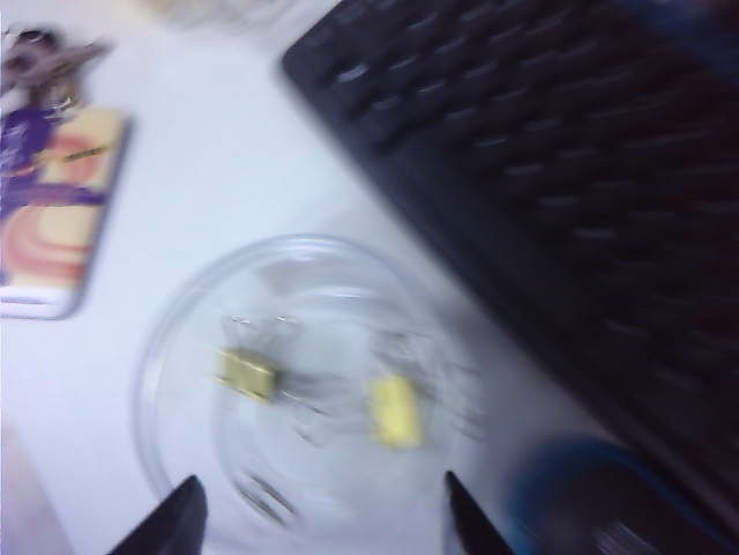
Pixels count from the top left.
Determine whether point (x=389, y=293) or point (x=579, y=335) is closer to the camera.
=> point (x=579, y=335)
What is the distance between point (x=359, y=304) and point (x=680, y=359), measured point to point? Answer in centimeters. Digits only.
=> 12.5
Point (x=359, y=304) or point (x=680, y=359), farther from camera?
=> point (x=359, y=304)
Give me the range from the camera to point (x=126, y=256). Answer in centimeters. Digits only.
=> 25.2
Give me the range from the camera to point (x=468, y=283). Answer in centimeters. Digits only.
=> 21.7
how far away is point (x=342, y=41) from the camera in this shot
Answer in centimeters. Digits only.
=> 24.8
